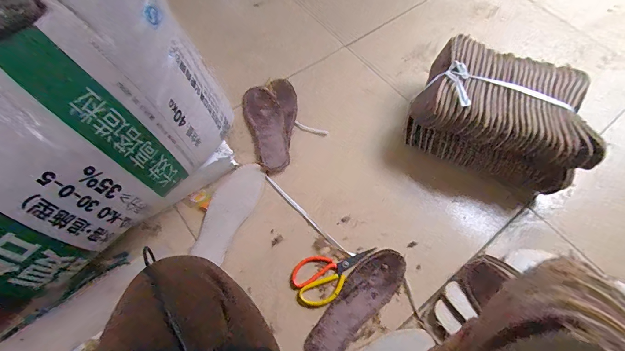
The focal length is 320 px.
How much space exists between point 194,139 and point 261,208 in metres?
0.213

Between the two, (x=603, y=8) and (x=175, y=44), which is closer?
(x=175, y=44)

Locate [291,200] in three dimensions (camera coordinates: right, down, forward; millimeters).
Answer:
(-44, 54, 674)

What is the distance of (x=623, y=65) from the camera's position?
0.922m

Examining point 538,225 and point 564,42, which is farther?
point 564,42

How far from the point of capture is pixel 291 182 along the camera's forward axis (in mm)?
696

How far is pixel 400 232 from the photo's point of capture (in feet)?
2.177

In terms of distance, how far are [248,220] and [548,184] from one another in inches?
24.46

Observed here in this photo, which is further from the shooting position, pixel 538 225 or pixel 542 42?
pixel 542 42

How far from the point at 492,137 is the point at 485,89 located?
0.337ft

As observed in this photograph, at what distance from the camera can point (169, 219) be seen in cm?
65.4

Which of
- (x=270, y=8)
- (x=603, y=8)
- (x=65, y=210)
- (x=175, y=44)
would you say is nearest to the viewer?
(x=65, y=210)

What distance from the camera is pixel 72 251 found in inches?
17.04

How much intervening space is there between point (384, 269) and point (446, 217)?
7.22 inches

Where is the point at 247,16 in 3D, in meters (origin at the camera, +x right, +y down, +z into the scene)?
(-0.175, -0.423, 0.863)

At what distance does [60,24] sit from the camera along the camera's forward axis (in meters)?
0.359

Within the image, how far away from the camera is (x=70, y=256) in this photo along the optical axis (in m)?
0.434

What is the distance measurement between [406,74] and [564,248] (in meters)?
0.525

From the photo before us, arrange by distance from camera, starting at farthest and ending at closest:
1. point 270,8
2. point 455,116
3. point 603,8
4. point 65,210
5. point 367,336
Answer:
point 603,8
point 270,8
point 455,116
point 367,336
point 65,210

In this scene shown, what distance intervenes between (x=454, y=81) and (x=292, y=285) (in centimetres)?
51.8

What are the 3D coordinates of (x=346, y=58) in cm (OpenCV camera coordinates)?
(8.9, -31.1, 86.5)

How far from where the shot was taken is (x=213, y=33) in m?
0.766

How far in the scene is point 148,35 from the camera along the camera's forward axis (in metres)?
0.415
